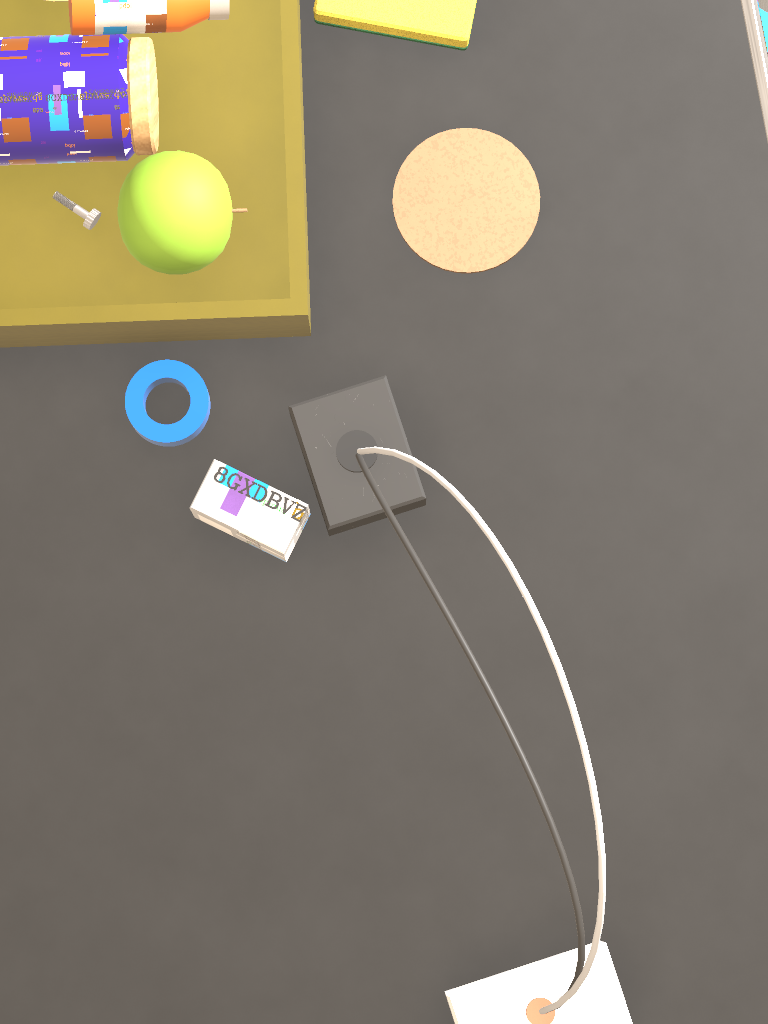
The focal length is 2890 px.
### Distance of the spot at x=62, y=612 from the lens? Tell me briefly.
The z-distance from the camera to the spot at x=62, y=612 is 6.4 ft.

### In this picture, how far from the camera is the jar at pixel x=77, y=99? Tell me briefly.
In this image, the depth of the jar at pixel x=77, y=99 is roughly 6.2 ft.

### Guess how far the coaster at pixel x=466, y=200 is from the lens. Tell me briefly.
From the lens, the coaster at pixel x=466, y=200 is about 6.5 ft away.

